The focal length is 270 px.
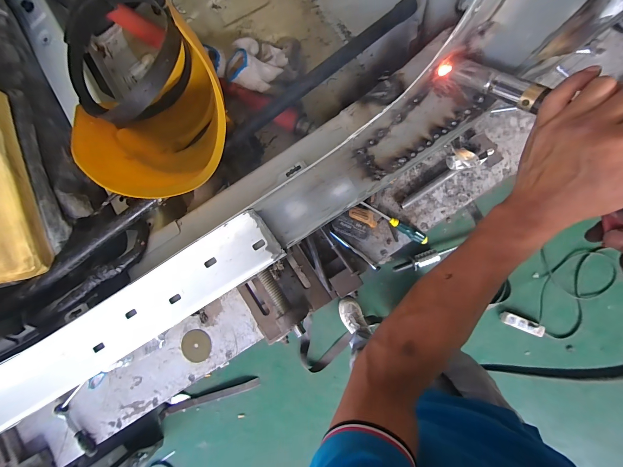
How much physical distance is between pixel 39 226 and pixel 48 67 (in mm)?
353

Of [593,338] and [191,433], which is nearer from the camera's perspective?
[593,338]

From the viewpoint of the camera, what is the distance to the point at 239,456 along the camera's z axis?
58.23 inches

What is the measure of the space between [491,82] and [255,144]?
0.400 m

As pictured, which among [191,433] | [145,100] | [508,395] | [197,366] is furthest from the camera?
[191,433]

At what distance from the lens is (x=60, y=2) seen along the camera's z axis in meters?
0.557

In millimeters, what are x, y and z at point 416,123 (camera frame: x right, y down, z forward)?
(145, -152, 371)

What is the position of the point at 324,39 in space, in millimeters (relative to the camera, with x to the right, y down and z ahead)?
(25, -377, 519)

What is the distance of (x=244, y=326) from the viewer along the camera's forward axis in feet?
2.904

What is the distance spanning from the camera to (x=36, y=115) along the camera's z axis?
46.0 cm

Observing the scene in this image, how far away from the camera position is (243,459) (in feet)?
4.826

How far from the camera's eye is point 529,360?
4.057 feet

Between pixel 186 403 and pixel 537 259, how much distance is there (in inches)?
78.75

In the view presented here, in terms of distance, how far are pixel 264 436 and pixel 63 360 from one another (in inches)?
53.21

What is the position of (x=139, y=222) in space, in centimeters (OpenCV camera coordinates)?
(-28.8, -1.9, 44.9)

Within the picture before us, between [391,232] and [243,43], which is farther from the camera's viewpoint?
[391,232]

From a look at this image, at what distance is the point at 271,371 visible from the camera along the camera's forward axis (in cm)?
144.4

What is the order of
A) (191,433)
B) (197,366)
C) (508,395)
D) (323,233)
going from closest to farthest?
(323,233), (197,366), (508,395), (191,433)

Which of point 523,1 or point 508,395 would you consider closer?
point 523,1

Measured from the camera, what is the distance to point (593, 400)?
129.1cm

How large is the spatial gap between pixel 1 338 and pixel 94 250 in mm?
177

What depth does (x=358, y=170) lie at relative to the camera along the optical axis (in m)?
0.401

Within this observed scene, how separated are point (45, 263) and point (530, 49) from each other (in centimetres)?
69.6
